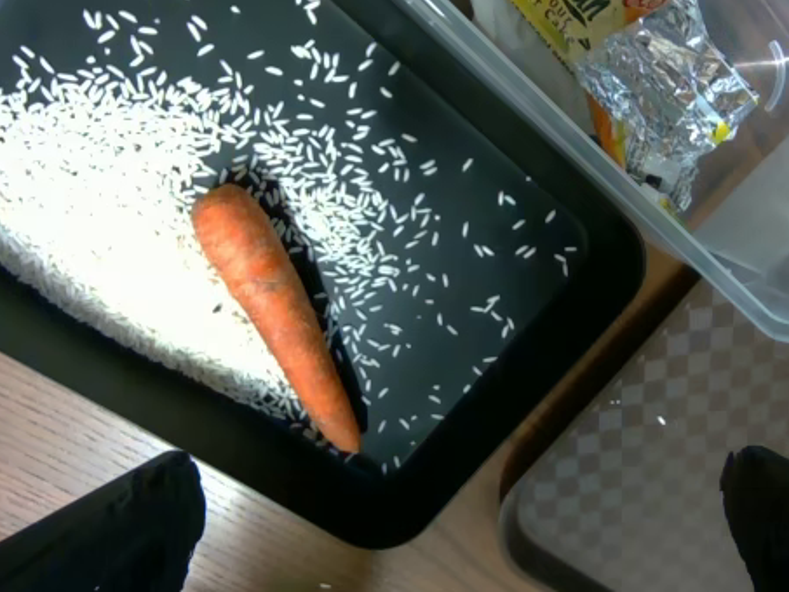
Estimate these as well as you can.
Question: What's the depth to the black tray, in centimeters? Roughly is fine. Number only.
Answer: 28

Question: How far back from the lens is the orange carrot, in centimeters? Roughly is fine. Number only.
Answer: 22

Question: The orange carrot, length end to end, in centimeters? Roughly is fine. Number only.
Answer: 13

